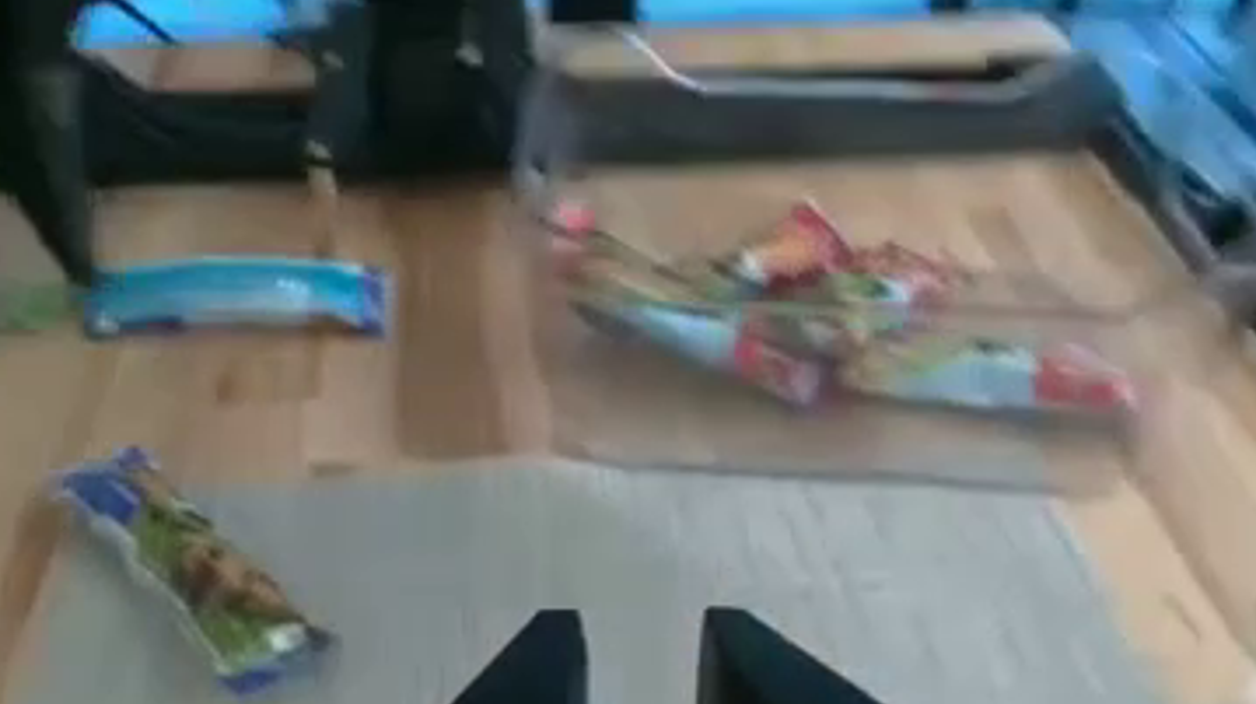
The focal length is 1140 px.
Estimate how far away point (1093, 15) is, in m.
2.945
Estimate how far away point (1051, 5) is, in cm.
295.2
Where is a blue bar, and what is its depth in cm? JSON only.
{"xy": [232, 299], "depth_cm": 49.9}
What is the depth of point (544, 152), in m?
0.602
